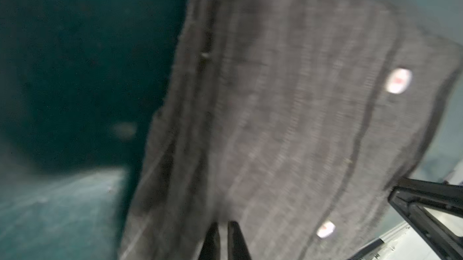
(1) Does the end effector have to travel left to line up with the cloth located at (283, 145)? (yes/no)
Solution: no
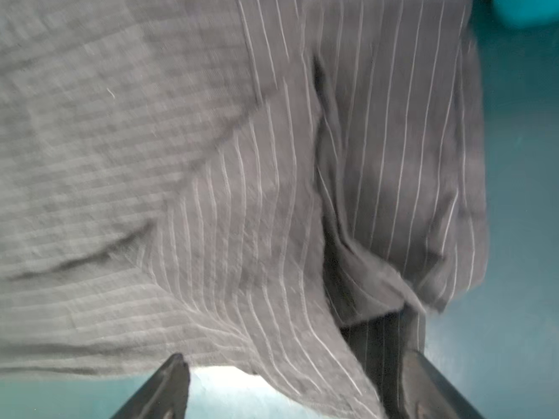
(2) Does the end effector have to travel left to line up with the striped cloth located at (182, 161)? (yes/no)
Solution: yes
